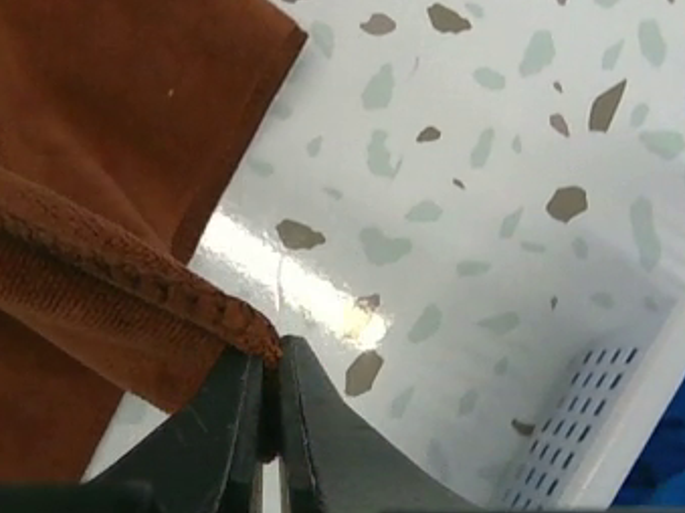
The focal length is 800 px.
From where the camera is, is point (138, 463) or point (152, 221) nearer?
point (138, 463)

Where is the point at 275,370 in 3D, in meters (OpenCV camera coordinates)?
(-0.011, 0.018, 0.125)

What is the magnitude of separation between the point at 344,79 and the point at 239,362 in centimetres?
21.3

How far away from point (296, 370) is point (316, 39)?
0.22 metres

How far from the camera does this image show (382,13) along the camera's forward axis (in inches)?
12.63

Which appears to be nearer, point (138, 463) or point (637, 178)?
point (138, 463)

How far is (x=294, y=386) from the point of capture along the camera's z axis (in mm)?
112

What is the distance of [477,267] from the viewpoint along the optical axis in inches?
13.10

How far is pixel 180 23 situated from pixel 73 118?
5.4 cm

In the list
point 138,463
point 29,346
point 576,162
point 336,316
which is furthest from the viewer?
point 576,162

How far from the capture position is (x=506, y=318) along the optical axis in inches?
13.23

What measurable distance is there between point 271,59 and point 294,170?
43 millimetres

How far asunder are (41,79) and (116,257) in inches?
6.96

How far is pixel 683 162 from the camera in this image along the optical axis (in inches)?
14.06

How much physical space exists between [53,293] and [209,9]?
0.18 m

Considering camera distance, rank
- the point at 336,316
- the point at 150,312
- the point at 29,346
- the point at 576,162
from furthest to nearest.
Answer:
1. the point at 576,162
2. the point at 336,316
3. the point at 29,346
4. the point at 150,312

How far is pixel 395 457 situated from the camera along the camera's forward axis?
88 mm

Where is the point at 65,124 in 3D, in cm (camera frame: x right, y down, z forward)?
(-10.2, -4.9, 28.4)

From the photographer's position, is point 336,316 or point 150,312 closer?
point 150,312

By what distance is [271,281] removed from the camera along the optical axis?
310 millimetres

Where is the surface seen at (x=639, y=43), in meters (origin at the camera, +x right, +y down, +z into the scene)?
(0.127, -0.091, 0.351)

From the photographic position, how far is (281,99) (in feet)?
1.02

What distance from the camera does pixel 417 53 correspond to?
32.5 cm
